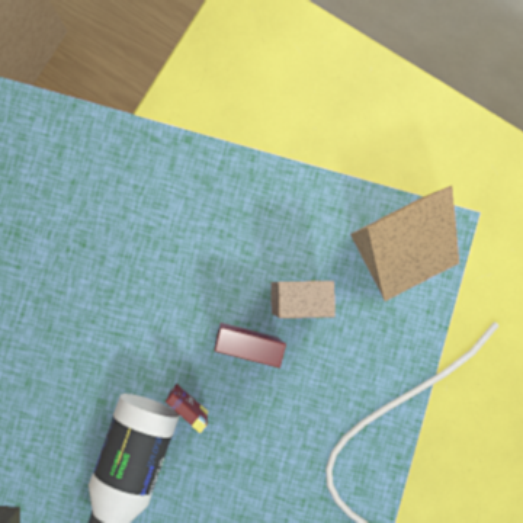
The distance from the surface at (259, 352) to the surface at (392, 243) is 5.0 inches.
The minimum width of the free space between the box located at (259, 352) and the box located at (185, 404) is 1.7 inches.
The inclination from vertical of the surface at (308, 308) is 89 deg.
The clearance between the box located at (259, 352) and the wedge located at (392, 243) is 3.4 inches.
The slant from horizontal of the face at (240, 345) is 0 deg.
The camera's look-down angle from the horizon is 86 deg.
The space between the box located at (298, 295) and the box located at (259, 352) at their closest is 0.6 inches.
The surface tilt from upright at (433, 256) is 43 deg.
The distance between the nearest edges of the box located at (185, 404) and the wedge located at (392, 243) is 6.4 inches.
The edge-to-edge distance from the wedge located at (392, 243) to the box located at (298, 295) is 1.5 inches.
